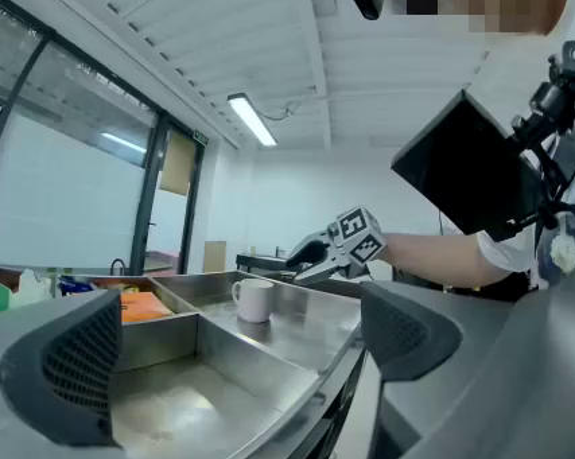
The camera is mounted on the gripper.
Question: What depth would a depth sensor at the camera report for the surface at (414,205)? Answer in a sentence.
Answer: That's 303cm.

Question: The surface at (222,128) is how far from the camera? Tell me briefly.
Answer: 273cm, roughly.

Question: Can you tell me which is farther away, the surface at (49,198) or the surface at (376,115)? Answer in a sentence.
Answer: The surface at (376,115) is the more distant one.

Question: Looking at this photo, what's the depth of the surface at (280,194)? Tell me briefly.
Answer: Around 344cm.

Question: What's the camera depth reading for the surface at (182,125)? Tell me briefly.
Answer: Close to 237cm.

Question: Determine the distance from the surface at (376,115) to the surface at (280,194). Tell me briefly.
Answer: 191cm

